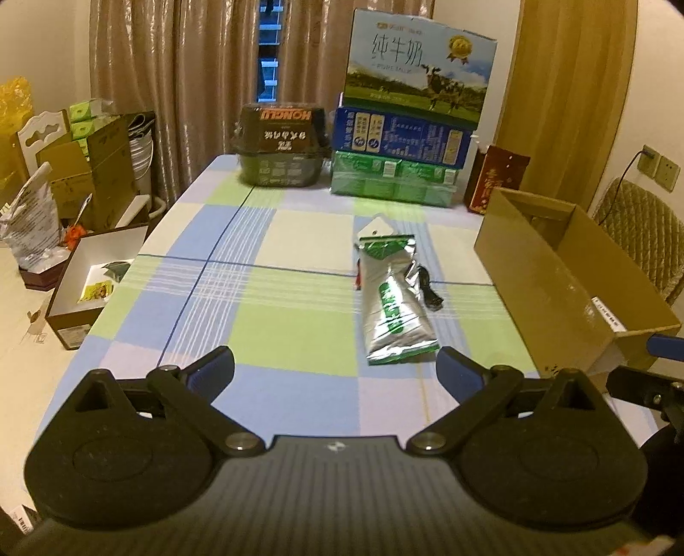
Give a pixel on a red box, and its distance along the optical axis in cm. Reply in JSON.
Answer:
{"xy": [495, 179], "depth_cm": 59.7}

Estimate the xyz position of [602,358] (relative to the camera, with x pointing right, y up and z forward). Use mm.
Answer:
(277, -90, 237)

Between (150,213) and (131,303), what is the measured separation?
4.122 feet

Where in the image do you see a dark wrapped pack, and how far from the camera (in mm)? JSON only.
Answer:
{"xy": [280, 146], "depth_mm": 580}

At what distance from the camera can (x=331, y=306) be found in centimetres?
40.6

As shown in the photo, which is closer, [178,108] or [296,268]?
[296,268]

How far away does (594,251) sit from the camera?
0.438m

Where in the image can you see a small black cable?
(430, 294)

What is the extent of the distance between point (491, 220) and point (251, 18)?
1408 millimetres

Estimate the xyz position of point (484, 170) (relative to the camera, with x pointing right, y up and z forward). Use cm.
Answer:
(31.1, 21.4, 59.3)

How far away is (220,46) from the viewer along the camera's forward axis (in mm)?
1185

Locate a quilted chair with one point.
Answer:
(645, 231)

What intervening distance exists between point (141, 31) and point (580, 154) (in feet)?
6.559

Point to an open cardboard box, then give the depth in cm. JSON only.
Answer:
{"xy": [551, 281], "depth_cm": 32.6}

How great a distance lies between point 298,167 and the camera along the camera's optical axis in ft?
2.036

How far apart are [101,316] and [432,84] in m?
0.654

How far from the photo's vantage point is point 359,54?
1.555 feet

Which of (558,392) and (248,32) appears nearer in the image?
(558,392)

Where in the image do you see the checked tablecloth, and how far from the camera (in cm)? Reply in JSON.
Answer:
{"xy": [274, 325], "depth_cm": 37.1}

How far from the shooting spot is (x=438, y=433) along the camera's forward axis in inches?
2.46

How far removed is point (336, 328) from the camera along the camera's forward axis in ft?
1.242

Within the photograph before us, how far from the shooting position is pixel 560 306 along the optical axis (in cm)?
30.7

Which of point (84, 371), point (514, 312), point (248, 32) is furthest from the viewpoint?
point (248, 32)
